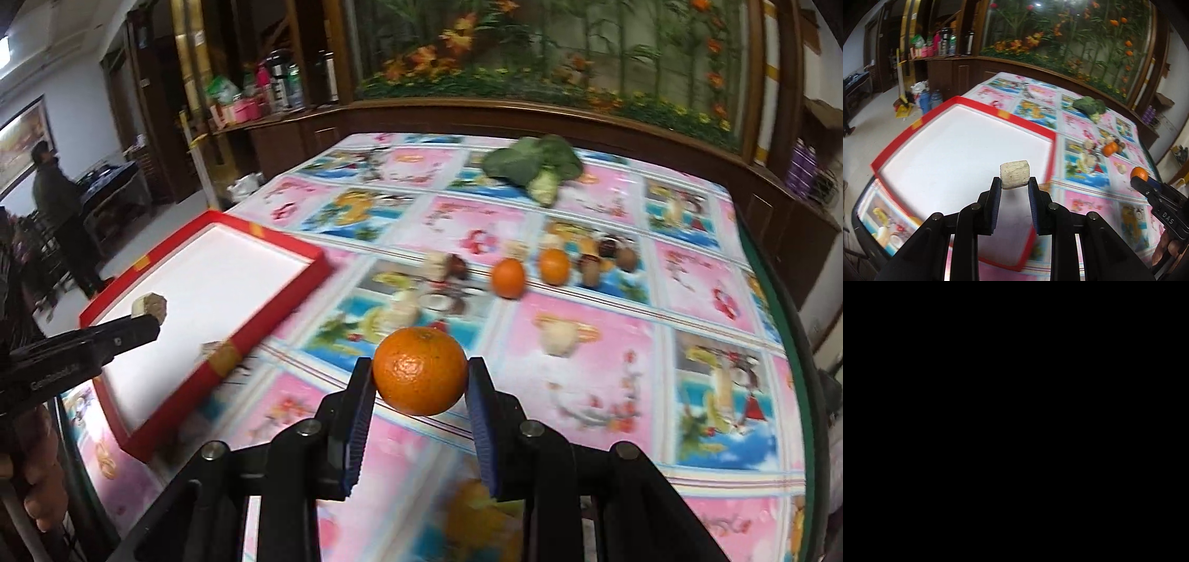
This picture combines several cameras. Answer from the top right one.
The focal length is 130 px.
Nearer to camera: the pale fruit chunk at pixel column 1015, row 174, or the red-rimmed white tray at pixel column 964, row 104?
pale fruit chunk
Estimate how far from the lens the spot at pixel column 1036, row 191 is. In metres, please. Leave out the unit.
0.094
Depth to the spot at pixel column 1049, row 57, please. In metres, please. Leave out the unit.
1.019
The spot at pixel column 1111, row 116 and the spot at pixel column 939, row 198: which of them is farther from the lens?
spot at pixel column 1111, row 116
